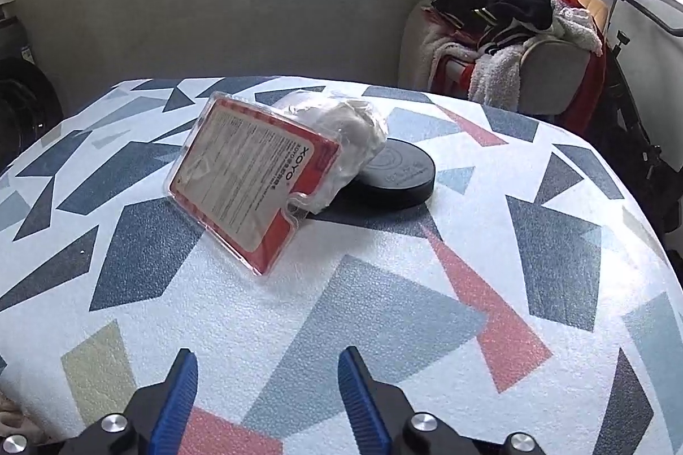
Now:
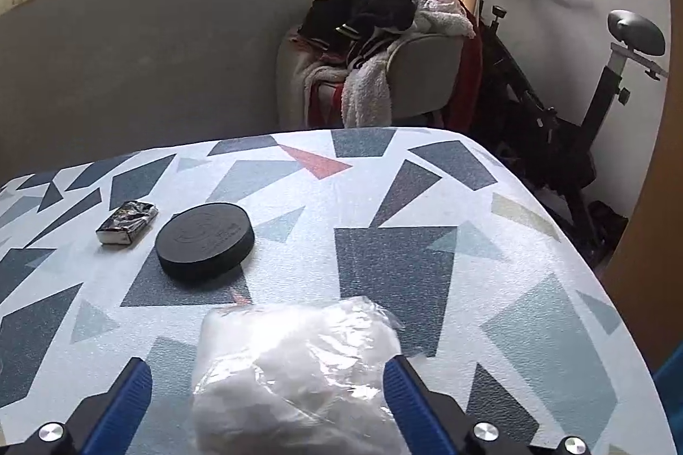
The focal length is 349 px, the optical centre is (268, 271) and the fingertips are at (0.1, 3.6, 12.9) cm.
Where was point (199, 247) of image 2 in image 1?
[385, 176]
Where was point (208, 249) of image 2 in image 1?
[397, 180]
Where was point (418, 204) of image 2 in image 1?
[569, 196]
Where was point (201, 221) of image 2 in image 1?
[385, 152]
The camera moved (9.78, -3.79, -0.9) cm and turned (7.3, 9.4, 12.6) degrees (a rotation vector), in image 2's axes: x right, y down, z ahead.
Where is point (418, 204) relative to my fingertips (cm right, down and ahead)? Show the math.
Match in image 1: (569, 196)
Lens distortion: too large to triangulate
Depth by eye ≈ 32.7 cm
Right of the camera ≈ 15.2 cm
Down from the camera ≈ -6.8 cm
Offset = (right, down, depth) - fingertips = (15.2, -6.8, 32.7) - (0.1, 3.6, 12.9) = (15.1, -10.4, 19.8) cm
If I closed now, would that point be between the fingertips? no
